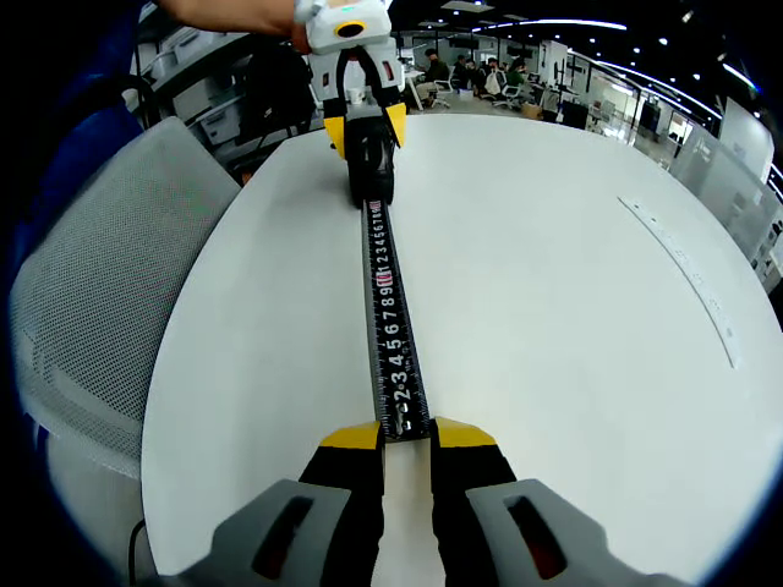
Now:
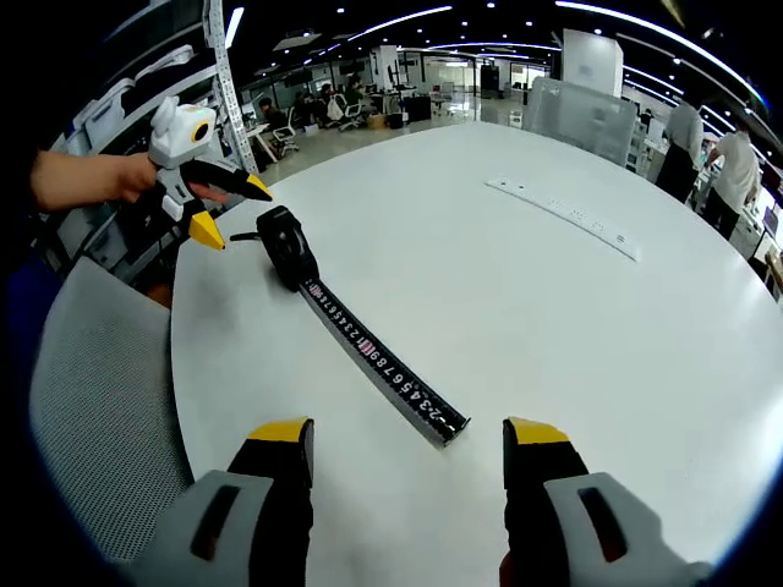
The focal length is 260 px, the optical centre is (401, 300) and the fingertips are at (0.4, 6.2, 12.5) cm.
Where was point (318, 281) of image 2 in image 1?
[385, 204]
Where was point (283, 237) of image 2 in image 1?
[364, 142]
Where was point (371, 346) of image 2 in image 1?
[389, 280]
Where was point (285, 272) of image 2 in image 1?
[356, 182]
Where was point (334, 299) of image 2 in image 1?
[387, 219]
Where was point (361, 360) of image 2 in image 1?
[370, 288]
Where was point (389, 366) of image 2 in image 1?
[393, 310]
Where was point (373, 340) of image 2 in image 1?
[396, 275]
